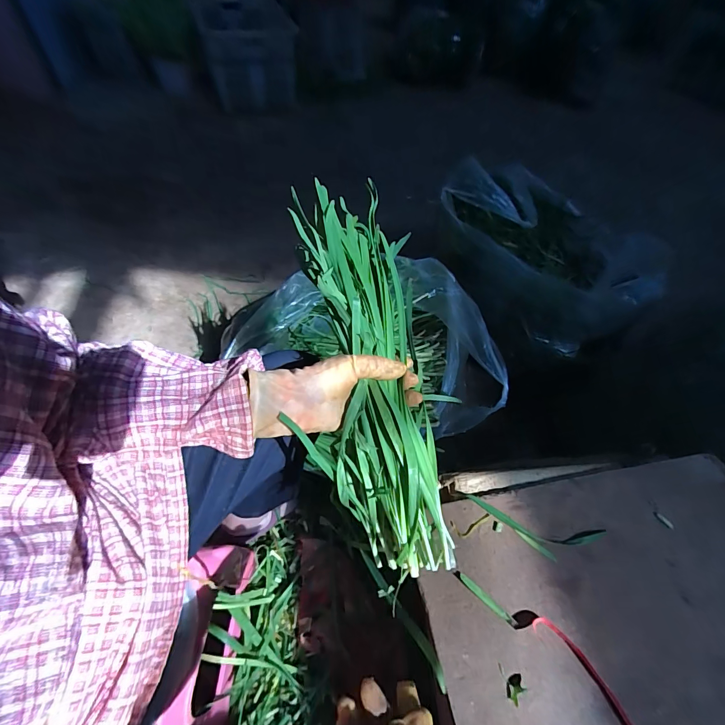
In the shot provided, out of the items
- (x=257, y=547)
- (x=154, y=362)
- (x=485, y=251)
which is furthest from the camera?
(x=485, y=251)

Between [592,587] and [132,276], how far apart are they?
135.3cm

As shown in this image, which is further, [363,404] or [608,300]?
[608,300]

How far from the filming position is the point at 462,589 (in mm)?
399

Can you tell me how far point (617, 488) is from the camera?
1.571 ft

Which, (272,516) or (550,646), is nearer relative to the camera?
(550,646)

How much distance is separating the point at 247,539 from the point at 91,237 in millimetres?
1313

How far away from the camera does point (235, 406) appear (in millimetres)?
321

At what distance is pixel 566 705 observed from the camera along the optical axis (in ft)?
1.13

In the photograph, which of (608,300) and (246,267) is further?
(246,267)

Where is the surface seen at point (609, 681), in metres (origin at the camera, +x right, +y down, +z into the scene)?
(0.243, 0.315, 0.354)

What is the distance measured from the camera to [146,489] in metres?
0.37

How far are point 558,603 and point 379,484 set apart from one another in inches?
9.88

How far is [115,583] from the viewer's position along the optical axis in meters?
0.30

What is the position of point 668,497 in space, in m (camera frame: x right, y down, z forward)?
(0.400, 0.176, 0.470)

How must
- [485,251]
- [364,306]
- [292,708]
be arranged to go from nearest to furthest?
[364,306] → [292,708] → [485,251]

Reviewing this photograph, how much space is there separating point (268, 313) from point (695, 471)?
29.64 inches

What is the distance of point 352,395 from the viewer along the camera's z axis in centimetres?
36.9

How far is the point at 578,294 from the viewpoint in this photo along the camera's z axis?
71.8 cm

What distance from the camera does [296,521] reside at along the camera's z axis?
72.4 centimetres

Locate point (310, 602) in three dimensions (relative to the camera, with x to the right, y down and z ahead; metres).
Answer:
(-0.089, 0.411, 0.615)

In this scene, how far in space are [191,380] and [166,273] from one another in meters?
1.00

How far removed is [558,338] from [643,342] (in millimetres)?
166
